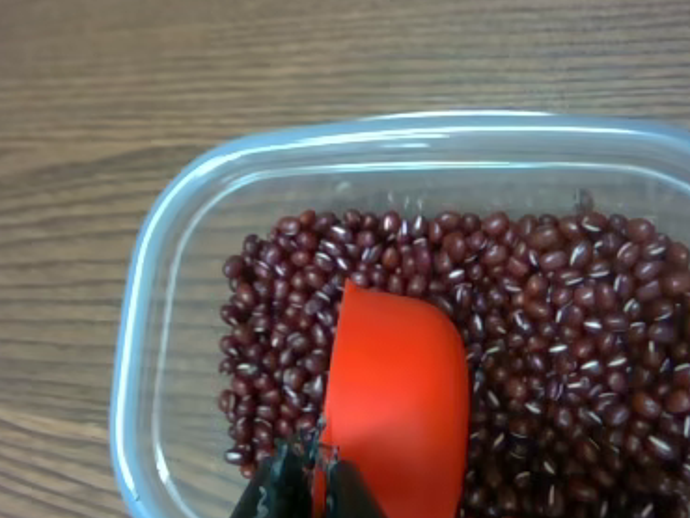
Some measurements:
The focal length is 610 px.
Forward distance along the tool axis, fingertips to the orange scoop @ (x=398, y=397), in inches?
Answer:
0.8 inches
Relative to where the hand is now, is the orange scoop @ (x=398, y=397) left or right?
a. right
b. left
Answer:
a
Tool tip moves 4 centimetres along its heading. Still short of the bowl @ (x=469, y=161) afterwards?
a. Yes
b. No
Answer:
a
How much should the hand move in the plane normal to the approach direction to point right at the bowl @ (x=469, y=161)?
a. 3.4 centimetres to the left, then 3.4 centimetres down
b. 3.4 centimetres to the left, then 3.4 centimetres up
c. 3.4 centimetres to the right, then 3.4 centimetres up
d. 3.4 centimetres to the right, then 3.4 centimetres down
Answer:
c
